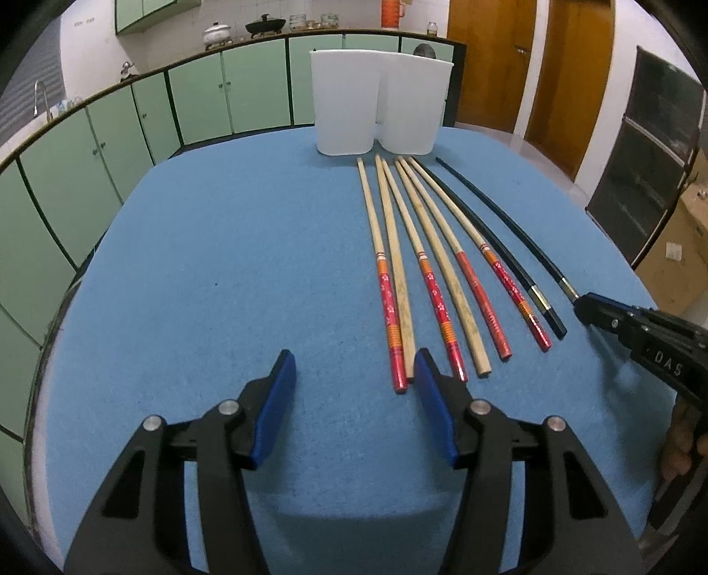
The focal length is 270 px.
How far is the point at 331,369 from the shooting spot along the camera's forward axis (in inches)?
4.99

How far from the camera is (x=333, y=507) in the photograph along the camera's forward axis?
8.6 centimetres

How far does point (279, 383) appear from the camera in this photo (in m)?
0.096

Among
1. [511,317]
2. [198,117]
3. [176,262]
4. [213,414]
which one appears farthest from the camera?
[198,117]

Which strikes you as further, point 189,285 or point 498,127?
point 498,127

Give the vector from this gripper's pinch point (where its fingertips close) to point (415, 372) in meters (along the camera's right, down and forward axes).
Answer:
(0.028, 0.003, -0.012)

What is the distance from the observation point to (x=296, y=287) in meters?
0.158

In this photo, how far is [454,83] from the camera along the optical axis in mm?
1420

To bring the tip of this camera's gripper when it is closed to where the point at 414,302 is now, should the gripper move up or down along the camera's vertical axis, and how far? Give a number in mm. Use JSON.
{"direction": "up", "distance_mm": 28}

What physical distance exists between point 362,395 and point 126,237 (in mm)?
263

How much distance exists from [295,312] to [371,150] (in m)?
0.233

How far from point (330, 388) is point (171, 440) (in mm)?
76

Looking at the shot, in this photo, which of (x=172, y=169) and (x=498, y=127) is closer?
(x=172, y=169)

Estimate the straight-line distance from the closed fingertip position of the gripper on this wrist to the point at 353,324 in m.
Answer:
0.021

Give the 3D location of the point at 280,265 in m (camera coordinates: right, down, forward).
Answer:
(-0.048, -0.016, 0.170)

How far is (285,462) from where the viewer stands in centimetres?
9.8

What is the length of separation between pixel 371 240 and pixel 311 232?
1.69 inches

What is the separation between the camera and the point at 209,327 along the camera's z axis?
0.139 metres

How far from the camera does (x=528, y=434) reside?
6.3 centimetres

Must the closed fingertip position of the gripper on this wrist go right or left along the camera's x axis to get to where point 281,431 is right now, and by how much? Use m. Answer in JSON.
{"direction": "left", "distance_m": 0.033}

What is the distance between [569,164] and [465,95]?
3.806ft

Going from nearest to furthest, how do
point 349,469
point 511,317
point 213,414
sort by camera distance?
point 213,414
point 349,469
point 511,317

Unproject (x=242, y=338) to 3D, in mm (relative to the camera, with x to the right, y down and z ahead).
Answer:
(-60, 26, 136)

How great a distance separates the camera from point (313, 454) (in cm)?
10.1

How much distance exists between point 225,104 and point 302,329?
2.120 m

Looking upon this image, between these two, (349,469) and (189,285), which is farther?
(189,285)

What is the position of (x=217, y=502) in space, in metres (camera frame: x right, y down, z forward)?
(-0.030, 0.047, 0.041)
